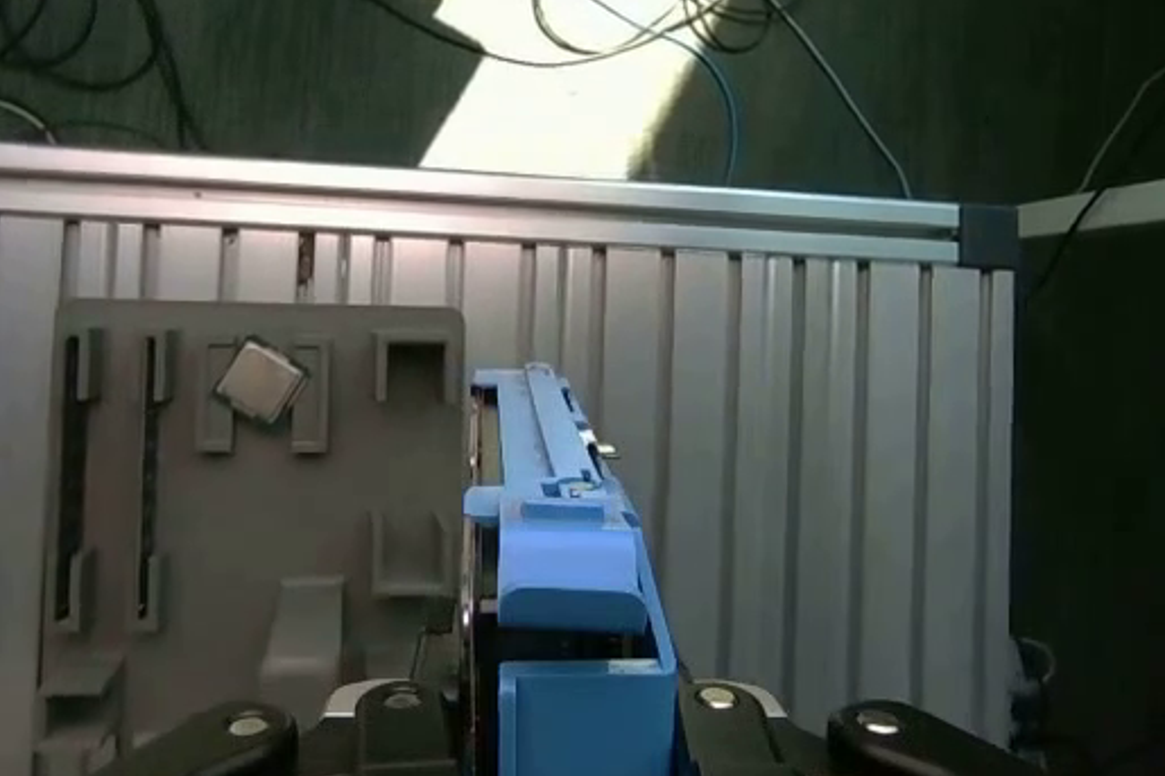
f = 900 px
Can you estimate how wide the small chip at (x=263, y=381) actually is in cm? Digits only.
3.6
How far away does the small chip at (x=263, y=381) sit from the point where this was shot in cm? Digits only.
45.1
